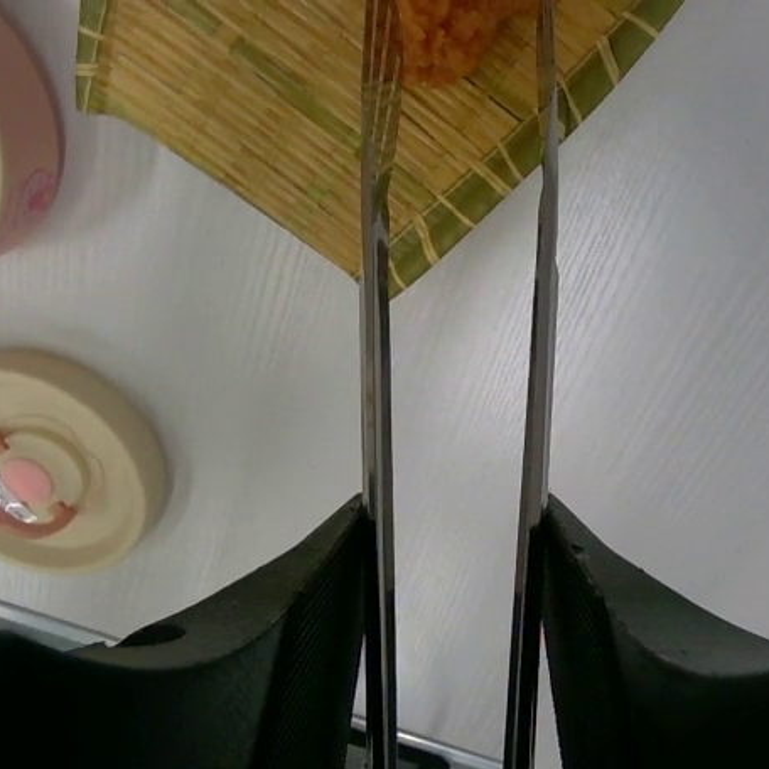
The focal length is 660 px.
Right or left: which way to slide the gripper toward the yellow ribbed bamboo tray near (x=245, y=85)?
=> left
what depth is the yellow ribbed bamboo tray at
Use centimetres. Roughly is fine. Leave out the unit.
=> 23
